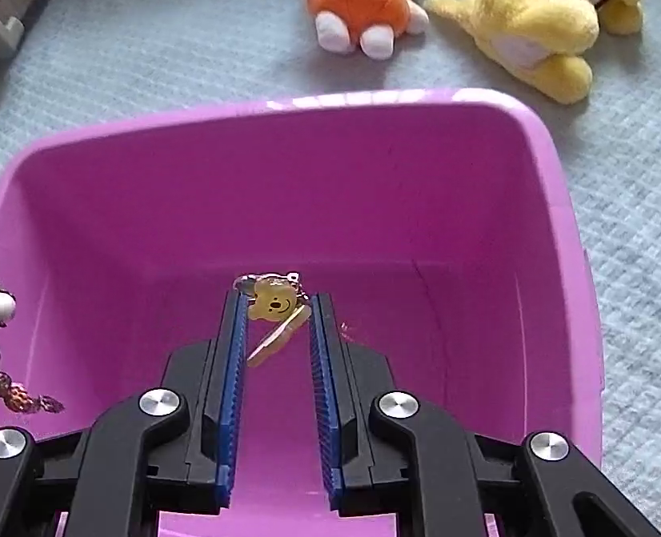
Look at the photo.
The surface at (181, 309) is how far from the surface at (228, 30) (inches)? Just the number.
14.4
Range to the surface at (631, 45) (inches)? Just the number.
18.6
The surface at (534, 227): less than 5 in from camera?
No
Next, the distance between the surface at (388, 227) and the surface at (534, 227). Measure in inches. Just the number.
5.6
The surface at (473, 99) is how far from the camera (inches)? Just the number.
10.1
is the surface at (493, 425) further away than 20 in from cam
No
